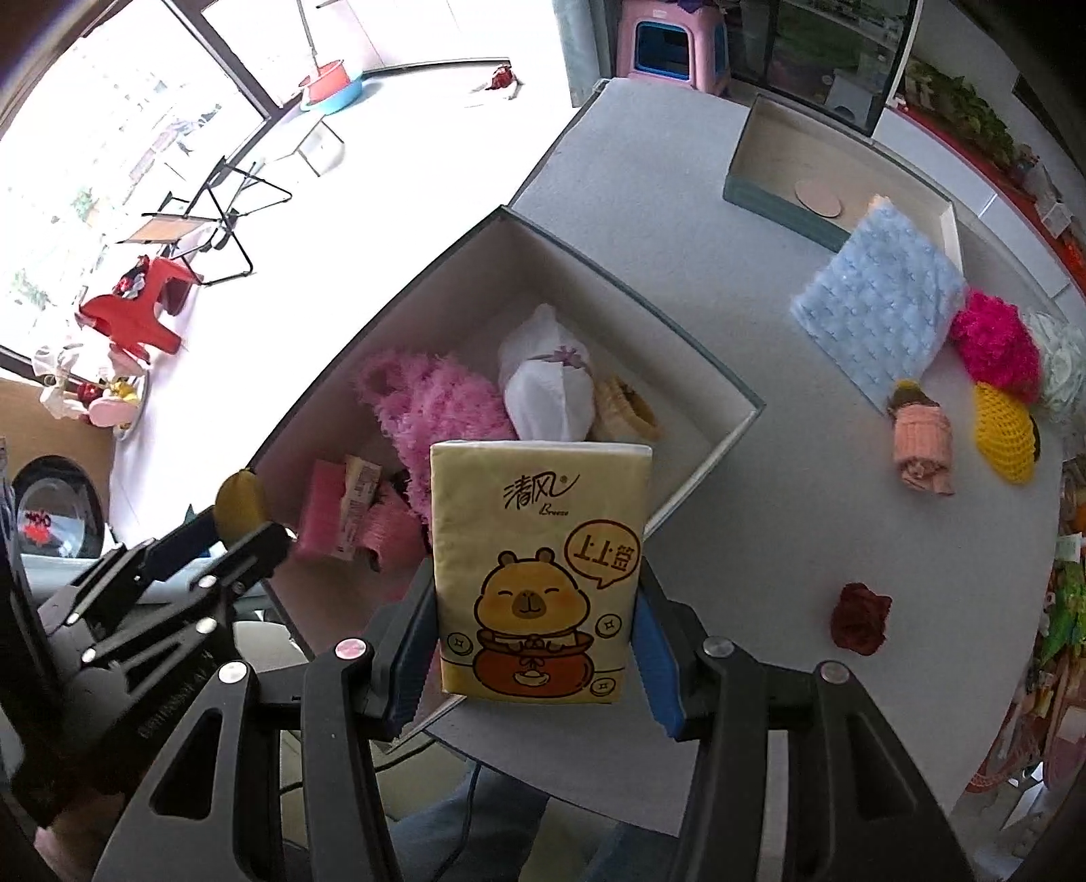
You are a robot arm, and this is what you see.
### To have a horizontal scan of the image reach the yellow tissue pack near (540, 577) only after the dark red rose near (860, 618), should it begin at the right or left edge?
Right

### Which direction, right or left from the camera's perspective, does the dark red rose near (860, 618) travel if someone pushes it directly away from the yellow tissue pack near (540, 577)?
Right

### A helper must lay a rope straight from the camera to one object. Which requires the longest rope, the yellow tissue pack near (540, 577) or the dark red rose near (860, 618)?
The dark red rose

